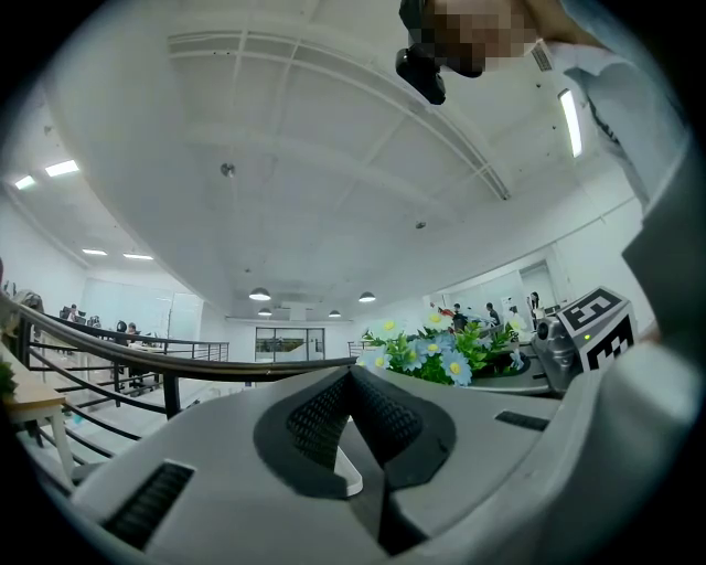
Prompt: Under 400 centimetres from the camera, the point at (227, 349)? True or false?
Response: False.

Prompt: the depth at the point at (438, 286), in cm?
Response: Around 425.9 centimetres.

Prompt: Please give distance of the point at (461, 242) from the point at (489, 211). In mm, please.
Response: I'd say 1001 millimetres.

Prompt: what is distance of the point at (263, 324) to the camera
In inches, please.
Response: The point at (263, 324) sits about 236.6 inches away.

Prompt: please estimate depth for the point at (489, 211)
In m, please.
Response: Roughly 3.072 metres from the viewpoint.

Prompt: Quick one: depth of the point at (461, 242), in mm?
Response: 3700 millimetres, roughly.

